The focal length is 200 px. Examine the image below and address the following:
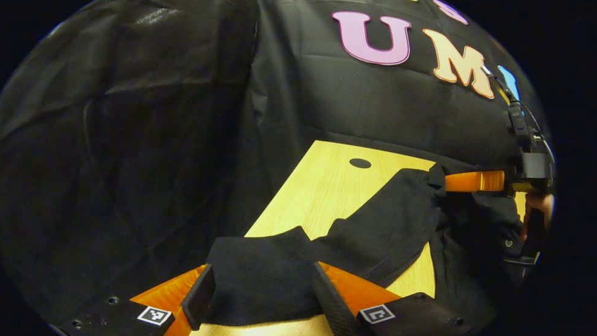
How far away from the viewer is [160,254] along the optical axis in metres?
0.286

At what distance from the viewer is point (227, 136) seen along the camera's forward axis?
1.768ft

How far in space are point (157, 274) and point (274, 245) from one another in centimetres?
32.3

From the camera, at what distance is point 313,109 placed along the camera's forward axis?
0.721 m

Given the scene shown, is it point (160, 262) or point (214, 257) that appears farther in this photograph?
point (160, 262)

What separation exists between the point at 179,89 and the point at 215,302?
426mm

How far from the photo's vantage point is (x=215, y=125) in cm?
47.2

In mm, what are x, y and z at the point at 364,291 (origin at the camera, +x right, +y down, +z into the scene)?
(42, 77, 84)

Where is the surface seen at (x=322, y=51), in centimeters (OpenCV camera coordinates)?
(11.4, -50.8, 61.4)

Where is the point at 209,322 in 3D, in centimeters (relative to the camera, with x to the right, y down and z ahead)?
(-6.4, 14.1, 9.4)

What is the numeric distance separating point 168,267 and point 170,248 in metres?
0.056

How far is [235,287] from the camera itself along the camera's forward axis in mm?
131

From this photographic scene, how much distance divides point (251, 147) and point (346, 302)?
2.256ft

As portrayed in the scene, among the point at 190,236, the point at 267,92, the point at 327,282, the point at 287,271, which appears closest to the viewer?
the point at 327,282

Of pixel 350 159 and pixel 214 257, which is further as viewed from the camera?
pixel 350 159

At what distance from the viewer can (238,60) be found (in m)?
0.534

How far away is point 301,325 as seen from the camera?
0.345 ft

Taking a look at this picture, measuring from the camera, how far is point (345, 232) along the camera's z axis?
0.206 m

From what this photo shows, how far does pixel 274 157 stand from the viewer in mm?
833

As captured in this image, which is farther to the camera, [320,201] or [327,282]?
[320,201]

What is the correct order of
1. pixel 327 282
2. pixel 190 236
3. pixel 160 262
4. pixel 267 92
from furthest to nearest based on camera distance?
1. pixel 267 92
2. pixel 190 236
3. pixel 160 262
4. pixel 327 282

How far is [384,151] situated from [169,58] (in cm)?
59.6

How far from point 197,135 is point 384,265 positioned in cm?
45.5
